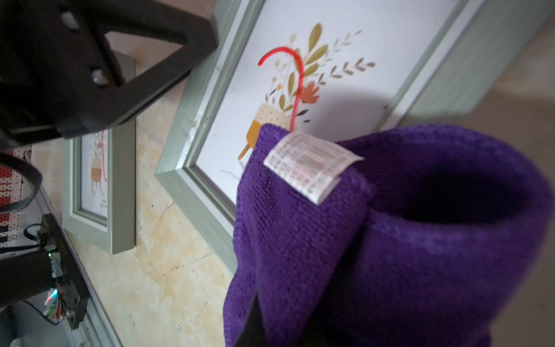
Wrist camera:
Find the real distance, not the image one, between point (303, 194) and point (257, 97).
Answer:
87 millimetres
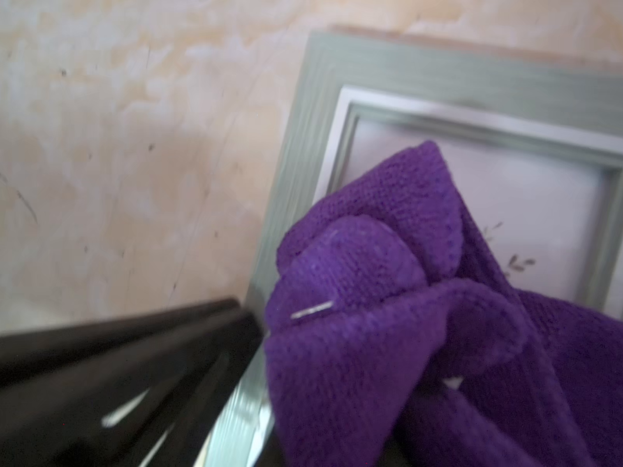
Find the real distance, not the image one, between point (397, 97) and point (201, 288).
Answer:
125 millimetres
